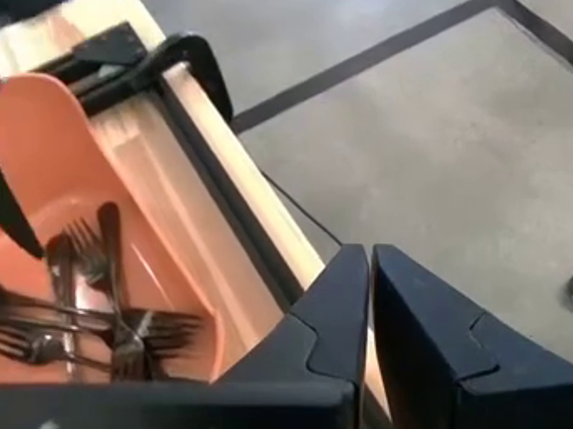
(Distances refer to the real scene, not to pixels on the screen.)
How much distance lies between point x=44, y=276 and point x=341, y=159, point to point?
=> 112.2 centimetres
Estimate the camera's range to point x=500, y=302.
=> 120.5 centimetres
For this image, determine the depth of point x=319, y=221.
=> 139.0 centimetres
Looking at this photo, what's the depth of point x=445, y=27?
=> 168.8 centimetres
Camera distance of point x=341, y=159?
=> 147.8 centimetres
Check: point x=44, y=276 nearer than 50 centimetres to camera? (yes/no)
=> Yes
